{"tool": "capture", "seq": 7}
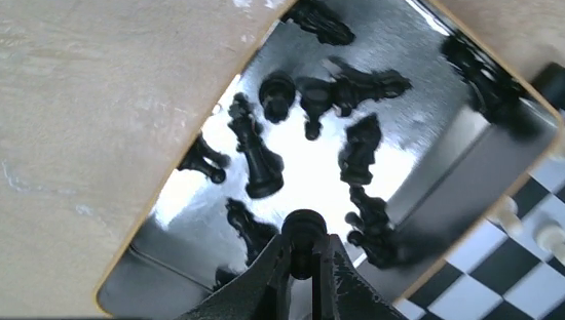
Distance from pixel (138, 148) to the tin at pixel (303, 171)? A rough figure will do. about 0.08 m
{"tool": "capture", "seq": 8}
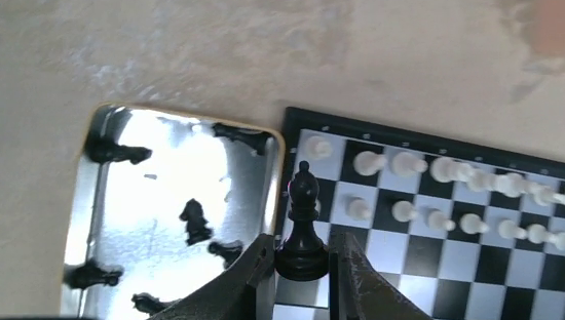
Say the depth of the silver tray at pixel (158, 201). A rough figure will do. about 0.32 m
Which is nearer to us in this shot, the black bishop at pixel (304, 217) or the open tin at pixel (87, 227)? the black bishop
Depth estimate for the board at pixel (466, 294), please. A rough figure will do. about 0.34 m
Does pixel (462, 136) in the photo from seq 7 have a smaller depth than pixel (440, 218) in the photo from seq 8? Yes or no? yes
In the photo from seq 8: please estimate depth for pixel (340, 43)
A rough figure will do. about 0.33 m
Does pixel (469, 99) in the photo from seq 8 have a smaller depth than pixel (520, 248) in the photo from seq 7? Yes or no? no
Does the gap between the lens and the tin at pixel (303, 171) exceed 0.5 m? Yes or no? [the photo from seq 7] no
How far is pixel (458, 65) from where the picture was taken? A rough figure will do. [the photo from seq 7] about 0.20 m
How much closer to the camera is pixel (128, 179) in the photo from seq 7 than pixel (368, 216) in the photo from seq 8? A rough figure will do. 0.09 m
